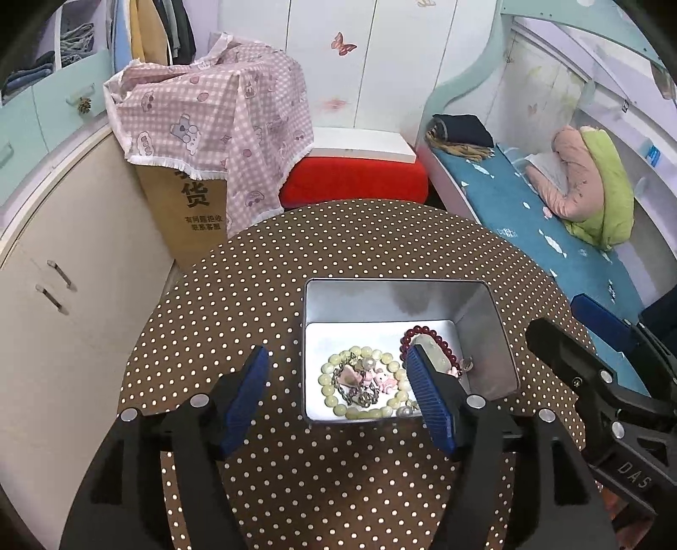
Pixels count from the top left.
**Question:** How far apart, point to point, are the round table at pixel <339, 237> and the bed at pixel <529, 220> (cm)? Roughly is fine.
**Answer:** approx. 106 centimeters

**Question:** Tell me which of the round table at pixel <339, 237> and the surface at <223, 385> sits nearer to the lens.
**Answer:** the surface at <223, 385>

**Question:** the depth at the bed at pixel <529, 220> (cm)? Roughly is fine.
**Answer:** approx. 91 centimeters

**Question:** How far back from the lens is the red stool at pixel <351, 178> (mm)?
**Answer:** approx. 1187 millimeters

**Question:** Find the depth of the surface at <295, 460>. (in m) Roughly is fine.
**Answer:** approx. 0.17 meters

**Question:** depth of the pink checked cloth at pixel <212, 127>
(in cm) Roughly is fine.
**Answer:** approx. 55 centimeters

